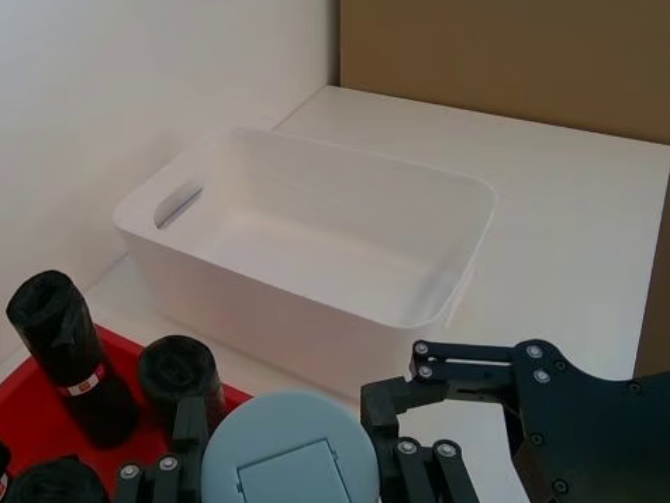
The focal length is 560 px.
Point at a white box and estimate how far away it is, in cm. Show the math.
Location: (313, 254)
Endpoints: (250, 354), (329, 146)
Apparent span = sqrt((329 - 250)**2 + (354 - 146)**2) = 222 px
Actual span ~ 21.6 cm
Depth = focal length * actual span / apparent span = 560 * 21.6 / 222 = 54.5 cm
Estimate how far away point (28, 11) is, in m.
0.450
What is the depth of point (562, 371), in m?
0.199
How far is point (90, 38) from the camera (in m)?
0.508
